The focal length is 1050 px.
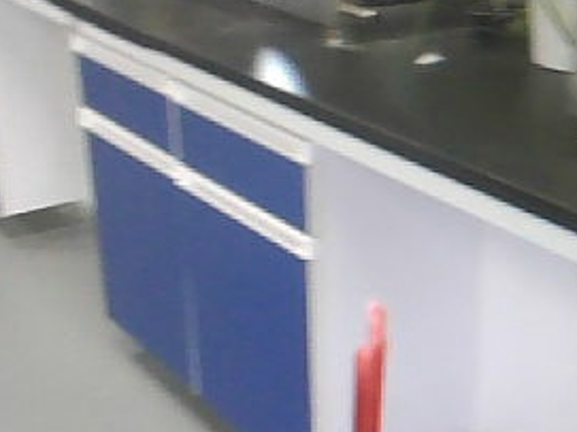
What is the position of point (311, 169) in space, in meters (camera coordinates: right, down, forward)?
(0.032, -0.063, 1.423)

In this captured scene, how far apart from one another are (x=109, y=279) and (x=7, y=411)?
1.062 feet

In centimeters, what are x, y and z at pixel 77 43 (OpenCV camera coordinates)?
(-38.6, -31.7, 199.9)

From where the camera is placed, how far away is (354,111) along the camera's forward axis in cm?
129.2

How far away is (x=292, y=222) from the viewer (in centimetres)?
149.3

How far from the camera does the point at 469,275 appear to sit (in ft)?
5.505

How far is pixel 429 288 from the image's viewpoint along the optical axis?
1.625 meters

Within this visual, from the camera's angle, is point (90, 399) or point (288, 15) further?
point (90, 399)

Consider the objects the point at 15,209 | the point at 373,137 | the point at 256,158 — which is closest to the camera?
the point at 373,137

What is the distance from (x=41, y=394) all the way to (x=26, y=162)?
0.819m

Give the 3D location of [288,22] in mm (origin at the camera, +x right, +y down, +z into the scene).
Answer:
(2, -313, 1724)

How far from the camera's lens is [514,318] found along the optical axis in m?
1.663

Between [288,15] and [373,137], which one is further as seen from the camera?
[288,15]

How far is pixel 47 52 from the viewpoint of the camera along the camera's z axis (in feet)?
8.752

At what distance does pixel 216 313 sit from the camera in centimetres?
178.7

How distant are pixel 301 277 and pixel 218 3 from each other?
0.591 meters

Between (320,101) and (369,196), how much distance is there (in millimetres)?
210

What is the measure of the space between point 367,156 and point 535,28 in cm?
35.6

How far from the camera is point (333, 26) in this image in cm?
160.4

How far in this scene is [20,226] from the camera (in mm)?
2876

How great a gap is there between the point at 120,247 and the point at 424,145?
40.67 inches

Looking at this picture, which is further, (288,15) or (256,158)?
(288,15)

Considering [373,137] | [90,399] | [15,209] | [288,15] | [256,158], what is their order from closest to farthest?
[373,137] → [256,158] → [288,15] → [90,399] → [15,209]
